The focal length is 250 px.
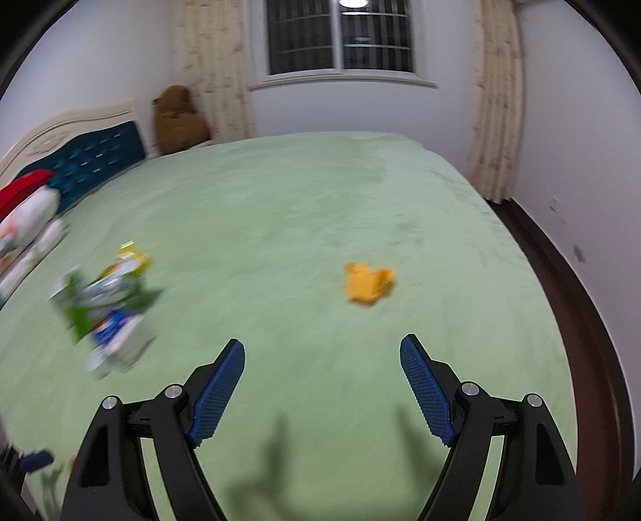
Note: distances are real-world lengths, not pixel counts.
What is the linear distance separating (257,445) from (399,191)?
0.470m

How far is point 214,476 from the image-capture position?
0.378ft

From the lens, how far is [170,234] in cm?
39.3

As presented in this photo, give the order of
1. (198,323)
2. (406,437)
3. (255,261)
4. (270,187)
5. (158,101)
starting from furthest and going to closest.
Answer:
1. (158,101)
2. (270,187)
3. (255,261)
4. (198,323)
5. (406,437)

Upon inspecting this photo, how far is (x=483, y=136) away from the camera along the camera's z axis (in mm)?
1374

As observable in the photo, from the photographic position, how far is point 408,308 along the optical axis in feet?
0.738

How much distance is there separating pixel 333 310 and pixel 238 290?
0.364 ft

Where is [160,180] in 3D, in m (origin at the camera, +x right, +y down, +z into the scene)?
(-0.666, -0.399, 0.791)

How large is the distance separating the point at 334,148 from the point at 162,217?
632 mm

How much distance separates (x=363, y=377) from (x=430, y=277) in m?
0.142

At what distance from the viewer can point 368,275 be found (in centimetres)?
23.3

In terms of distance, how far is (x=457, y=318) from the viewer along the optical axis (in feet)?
0.682

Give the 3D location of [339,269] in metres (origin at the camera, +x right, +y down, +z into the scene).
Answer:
(0.019, -0.010, 0.279)

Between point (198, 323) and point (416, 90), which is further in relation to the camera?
point (416, 90)

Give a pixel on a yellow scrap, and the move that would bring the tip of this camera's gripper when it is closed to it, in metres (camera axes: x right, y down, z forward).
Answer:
(369, 285), offset (0.043, -0.030, 0.102)

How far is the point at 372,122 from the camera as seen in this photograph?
1607 millimetres

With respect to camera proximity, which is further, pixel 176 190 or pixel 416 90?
pixel 416 90

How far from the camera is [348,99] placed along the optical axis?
1.534 m
